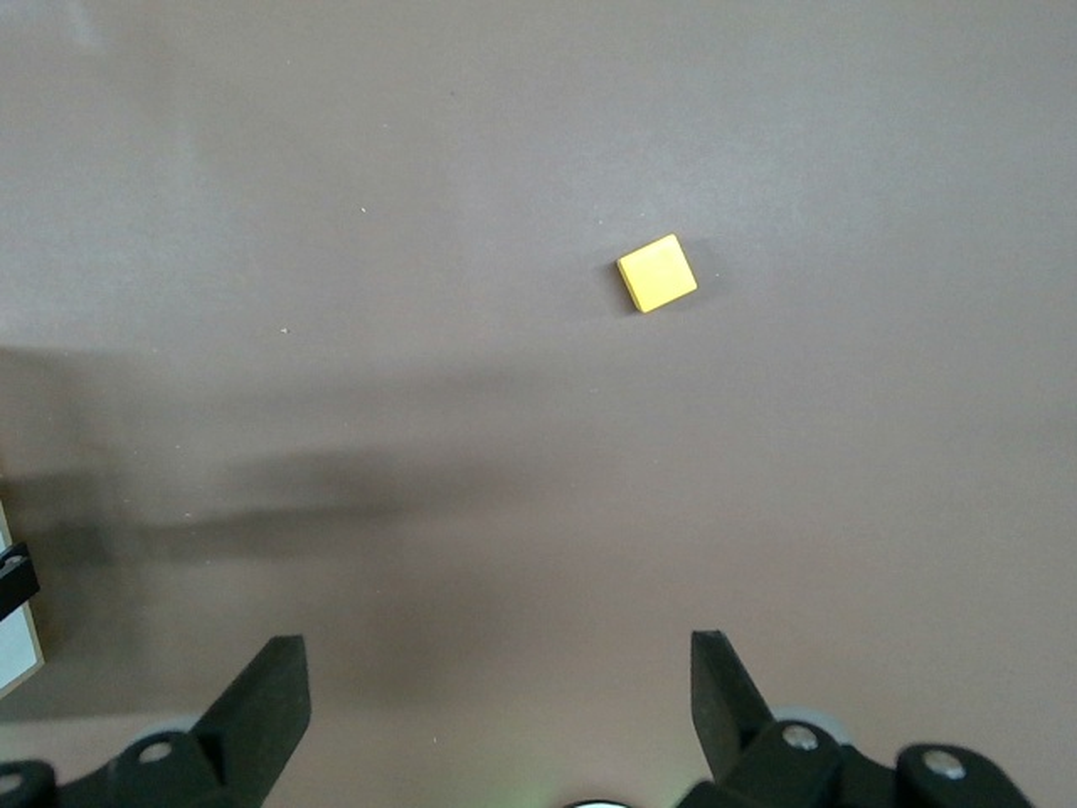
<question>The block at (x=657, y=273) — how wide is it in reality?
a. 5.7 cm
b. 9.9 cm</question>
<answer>a</answer>
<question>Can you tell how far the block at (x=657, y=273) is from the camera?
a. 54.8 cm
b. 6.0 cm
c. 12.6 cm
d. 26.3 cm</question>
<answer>a</answer>
